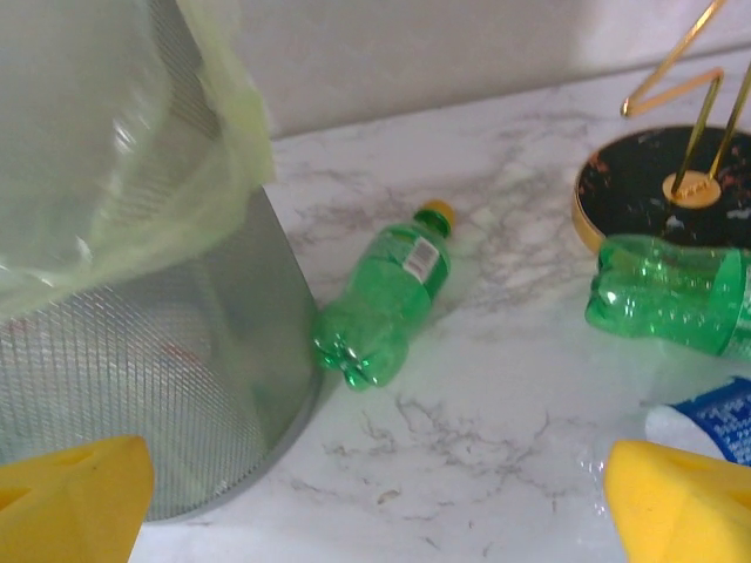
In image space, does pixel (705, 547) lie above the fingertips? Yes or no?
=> No.
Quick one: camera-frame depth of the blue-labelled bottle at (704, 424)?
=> About 20.0 cm from the camera.
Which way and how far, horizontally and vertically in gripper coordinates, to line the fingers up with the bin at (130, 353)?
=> Move the gripper 9.7 cm left and 2.7 cm down.
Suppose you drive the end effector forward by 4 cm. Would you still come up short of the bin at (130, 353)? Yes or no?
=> yes
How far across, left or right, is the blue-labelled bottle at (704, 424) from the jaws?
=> From here, 14.2 cm right.
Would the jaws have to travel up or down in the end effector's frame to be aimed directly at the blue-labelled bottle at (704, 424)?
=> Move the gripper down.
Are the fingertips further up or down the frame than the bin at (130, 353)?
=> The fingertips are further down in the frame.
